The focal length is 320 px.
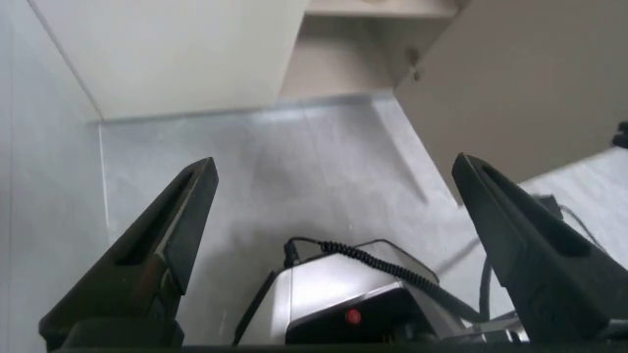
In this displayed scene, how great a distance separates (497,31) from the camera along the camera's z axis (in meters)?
0.657

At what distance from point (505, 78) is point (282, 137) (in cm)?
57.1

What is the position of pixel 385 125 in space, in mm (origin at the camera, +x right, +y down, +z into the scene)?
(241, -192, 1083)

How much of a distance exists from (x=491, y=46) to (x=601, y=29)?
0.628 ft

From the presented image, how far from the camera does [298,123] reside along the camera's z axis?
3.178 feet

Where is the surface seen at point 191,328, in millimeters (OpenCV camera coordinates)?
(-272, 328, 709)

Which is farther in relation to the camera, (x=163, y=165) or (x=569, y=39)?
(x=163, y=165)

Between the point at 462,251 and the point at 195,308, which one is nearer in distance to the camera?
the point at 195,308

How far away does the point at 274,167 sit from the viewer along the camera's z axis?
900 millimetres

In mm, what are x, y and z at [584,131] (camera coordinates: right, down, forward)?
(486, -90, 569)

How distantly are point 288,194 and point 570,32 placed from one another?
0.683 metres

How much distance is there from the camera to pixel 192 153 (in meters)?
0.838

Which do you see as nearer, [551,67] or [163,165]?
[551,67]

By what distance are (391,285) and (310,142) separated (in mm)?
490

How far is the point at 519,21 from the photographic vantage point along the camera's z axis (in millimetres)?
618

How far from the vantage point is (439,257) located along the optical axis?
964 mm

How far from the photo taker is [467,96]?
75.4 cm

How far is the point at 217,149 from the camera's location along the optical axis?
2.827 ft

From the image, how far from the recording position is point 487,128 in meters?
0.730

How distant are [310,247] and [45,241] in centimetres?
42.3

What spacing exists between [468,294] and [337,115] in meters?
0.675
